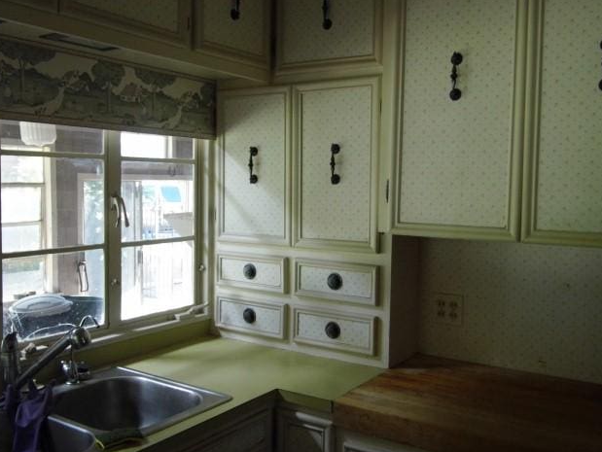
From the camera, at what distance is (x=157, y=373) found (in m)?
2.07

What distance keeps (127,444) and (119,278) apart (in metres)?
0.83

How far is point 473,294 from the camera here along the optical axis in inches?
88.3

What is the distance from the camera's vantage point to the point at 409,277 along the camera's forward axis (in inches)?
89.6

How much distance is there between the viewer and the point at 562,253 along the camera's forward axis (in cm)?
206

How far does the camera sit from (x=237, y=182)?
250 centimetres

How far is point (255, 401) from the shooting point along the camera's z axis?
1.88 meters

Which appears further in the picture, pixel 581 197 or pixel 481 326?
pixel 481 326

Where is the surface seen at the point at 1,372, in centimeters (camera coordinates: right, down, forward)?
(-90, 44, 184)

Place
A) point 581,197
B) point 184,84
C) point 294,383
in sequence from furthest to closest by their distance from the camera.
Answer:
1. point 184,84
2. point 294,383
3. point 581,197

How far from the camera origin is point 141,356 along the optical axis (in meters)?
2.27

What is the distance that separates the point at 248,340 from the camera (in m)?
2.51

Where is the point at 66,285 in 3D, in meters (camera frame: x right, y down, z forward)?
(-0.80, 0.20, 2.09)

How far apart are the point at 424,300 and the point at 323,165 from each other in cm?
64

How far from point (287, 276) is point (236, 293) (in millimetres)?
269

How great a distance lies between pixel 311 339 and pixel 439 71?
1.08m

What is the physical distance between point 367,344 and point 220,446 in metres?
0.67

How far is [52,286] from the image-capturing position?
204 cm

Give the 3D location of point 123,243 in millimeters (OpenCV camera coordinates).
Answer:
(-652, 65, 2256)

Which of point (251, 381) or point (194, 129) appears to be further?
point (194, 129)

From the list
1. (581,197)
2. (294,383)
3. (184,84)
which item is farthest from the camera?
(184,84)

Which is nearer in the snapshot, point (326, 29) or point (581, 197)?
point (581, 197)

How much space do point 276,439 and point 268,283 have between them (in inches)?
25.4
